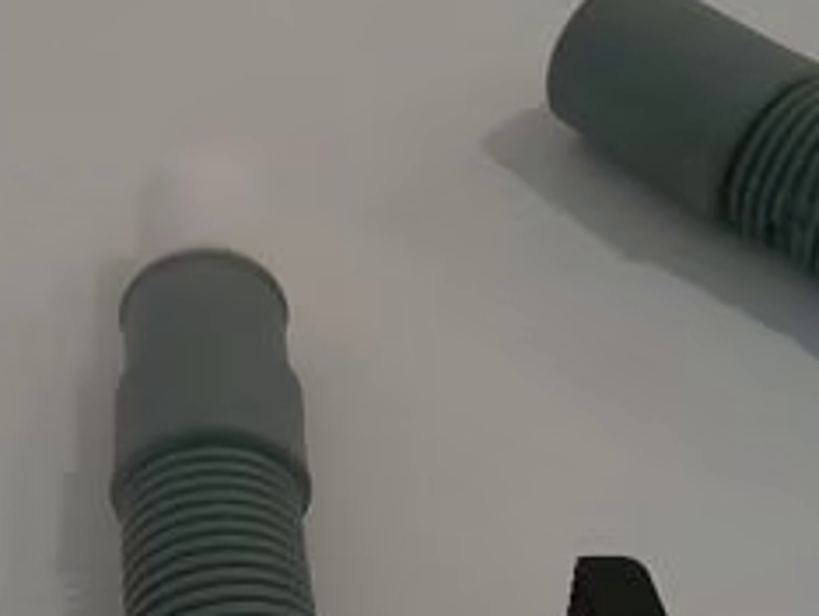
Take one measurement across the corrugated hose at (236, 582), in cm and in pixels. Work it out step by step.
Physical size: about 2.0 cm
Edges: (125, 607), (310, 567)
Apparent size = sqrt((310 - 125)^2 + (607 - 567)^2) = 189 px
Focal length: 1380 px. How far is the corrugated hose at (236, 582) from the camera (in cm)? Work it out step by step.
Depth = focal length * physical size / apparent size = 1380 * 2.0 / 189 = 14.6 cm
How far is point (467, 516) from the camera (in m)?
0.178
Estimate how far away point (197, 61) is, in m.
0.251
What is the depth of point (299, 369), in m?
0.197
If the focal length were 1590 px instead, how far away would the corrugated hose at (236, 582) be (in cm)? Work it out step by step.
Depth = focal length * physical size / apparent size = 1590 * 2.0 / 189 = 16.8 cm
